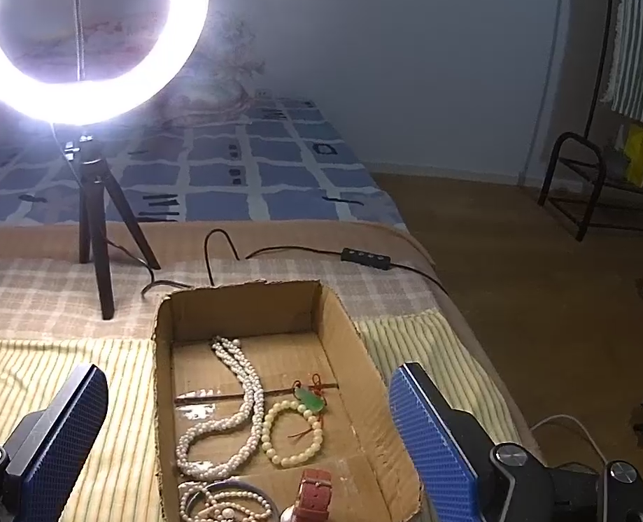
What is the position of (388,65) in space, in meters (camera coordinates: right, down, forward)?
(0.301, -0.798, 1.641)

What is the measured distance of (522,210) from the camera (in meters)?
1.766

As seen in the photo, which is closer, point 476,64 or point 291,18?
point 291,18

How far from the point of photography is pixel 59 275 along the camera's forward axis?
1.606 ft

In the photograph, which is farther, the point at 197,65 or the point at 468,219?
the point at 468,219

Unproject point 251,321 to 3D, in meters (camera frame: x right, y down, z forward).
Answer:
(-0.071, 0.062, 0.435)

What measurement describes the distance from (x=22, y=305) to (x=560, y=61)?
2253mm

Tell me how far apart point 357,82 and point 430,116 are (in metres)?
0.373

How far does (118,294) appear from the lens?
478 mm

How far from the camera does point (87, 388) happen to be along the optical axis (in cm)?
9.6

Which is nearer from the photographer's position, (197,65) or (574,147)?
(197,65)

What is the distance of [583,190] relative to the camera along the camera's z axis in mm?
2055

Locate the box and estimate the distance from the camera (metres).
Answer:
[181,348], 0.410 metres

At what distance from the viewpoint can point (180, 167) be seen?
87.7cm

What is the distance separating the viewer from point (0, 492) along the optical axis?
0.056 metres

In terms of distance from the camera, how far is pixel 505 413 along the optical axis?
39.1 cm

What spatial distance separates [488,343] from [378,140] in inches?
42.78

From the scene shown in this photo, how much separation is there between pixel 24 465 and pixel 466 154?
207.3 cm
